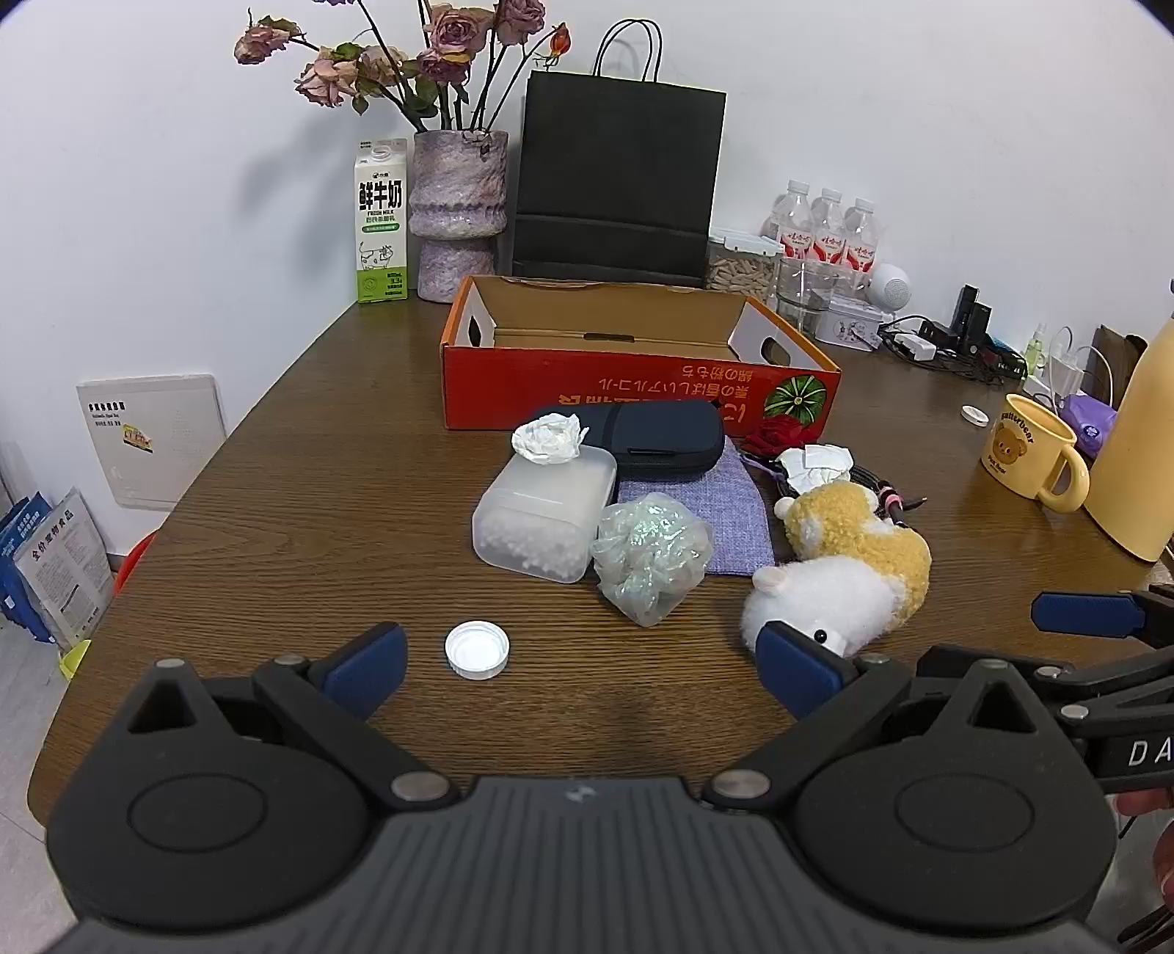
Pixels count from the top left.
> Hey, quick question: would the tissue wad seen at column 549, row 439 be narrow enough for the gripper if the fingers open to 1.8 cm?
No
> From the camera's view, to reach the white-and-yellow plush sheep seen at column 844, row 573, which way must the white bottle cap seen at column 478, row 650 travel horizontally?
Right
> Looking at the picture, is the dark blue case seen at column 646, row 434 down or up from the black paper bag seen at column 617, row 177? Just say which.
Down
> Quick one: in the image, is the translucent plastic container seen at column 544, row 514 down or up from the milk carton seen at column 382, row 224?
Down
